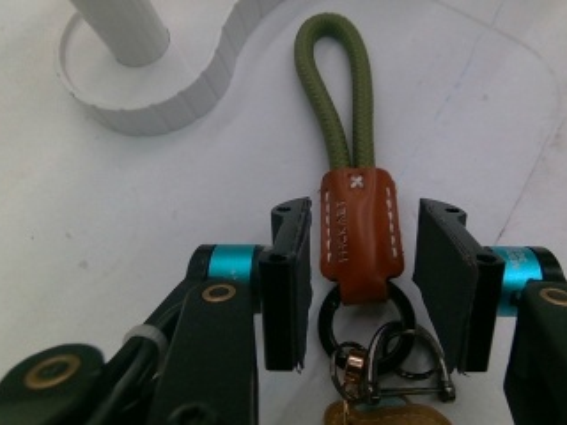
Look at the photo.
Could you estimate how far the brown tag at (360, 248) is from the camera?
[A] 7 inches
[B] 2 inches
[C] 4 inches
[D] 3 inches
[C] 4 inches
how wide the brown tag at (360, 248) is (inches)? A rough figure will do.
1 inch
